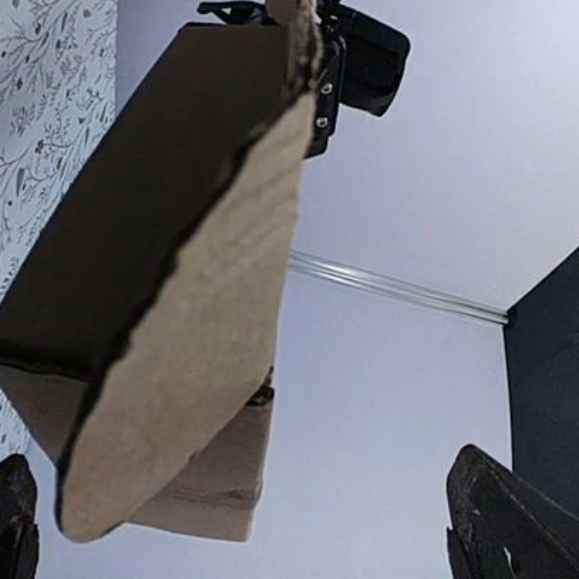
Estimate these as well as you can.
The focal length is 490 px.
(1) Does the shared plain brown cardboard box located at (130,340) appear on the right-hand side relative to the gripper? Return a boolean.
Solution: False
